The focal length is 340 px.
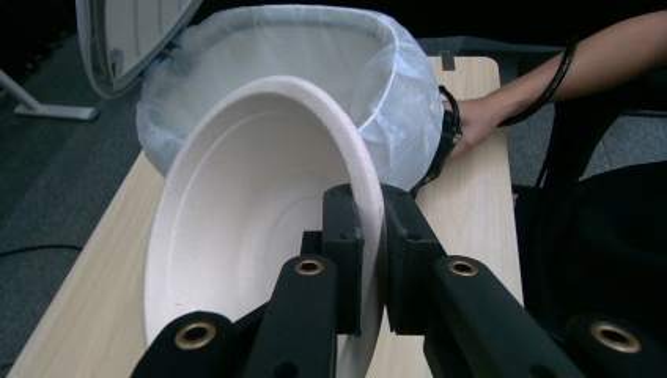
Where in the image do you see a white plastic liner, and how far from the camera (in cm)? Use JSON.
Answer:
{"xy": [315, 63], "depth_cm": 37.4}

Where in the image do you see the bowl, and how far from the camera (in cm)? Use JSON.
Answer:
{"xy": [252, 243], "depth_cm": 20.0}

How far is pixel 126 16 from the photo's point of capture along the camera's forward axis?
9.07 inches

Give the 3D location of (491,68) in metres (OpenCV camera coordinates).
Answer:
(0.275, -0.210, 0.591)

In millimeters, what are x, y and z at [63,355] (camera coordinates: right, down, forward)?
(-337, 207, 423)

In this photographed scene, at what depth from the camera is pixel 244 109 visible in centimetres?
17.6

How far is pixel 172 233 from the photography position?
18.2 centimetres

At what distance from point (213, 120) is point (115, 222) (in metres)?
0.45

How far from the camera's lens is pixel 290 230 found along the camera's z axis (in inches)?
7.49

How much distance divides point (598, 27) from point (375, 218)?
1.47 metres

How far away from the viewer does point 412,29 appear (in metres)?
1.34

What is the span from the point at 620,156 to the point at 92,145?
221.3 cm

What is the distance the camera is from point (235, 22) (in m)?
0.34

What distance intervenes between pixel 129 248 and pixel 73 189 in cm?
130.4

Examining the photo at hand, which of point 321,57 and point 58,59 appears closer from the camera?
point 321,57

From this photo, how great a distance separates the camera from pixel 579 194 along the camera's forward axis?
48.9 cm

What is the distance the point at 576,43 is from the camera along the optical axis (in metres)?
0.44

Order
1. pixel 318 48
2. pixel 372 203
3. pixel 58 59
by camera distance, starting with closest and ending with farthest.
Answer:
1. pixel 372 203
2. pixel 318 48
3. pixel 58 59
